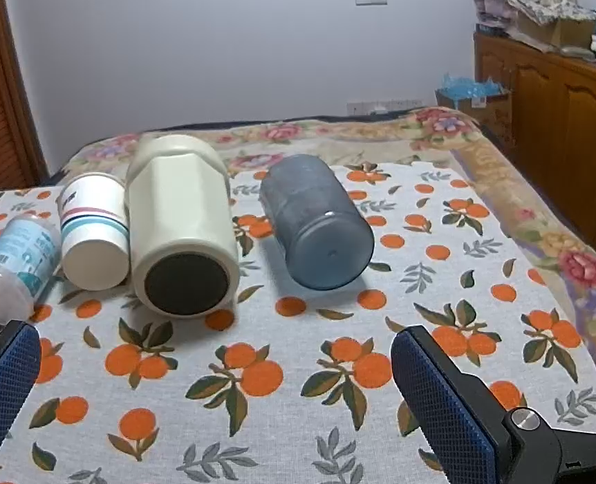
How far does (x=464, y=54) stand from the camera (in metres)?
2.073

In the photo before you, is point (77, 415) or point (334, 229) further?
point (334, 229)

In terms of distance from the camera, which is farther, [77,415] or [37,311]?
[37,311]

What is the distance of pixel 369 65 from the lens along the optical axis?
2.091 metres

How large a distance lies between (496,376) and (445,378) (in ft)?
0.543

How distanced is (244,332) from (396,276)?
11.9 centimetres

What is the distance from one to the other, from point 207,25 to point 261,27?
0.272 m

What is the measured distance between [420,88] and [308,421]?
89.43 inches

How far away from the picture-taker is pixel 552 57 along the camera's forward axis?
1367 mm

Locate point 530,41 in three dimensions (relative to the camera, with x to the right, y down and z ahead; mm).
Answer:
(1069, -822, 1521)

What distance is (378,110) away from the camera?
2225 millimetres

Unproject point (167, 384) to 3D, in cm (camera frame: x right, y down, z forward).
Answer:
(-7.3, 8.5, 23.2)

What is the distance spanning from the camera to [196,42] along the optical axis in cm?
195.7

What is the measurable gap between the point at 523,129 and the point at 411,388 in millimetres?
1957

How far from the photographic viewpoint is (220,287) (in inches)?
10.50

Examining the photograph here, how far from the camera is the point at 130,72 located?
2.006 metres

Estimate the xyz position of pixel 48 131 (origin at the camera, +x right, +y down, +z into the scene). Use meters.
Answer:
(-1.454, -0.642, 2.134)

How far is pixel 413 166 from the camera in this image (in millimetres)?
469

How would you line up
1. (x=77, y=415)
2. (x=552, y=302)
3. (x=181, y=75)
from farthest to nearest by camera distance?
(x=181, y=75)
(x=552, y=302)
(x=77, y=415)

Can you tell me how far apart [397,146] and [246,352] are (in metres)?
1.095

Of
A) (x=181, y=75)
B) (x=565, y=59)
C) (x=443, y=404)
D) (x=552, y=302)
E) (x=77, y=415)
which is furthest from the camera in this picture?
(x=181, y=75)

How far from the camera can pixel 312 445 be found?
0.198 meters

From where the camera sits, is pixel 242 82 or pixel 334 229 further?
pixel 242 82
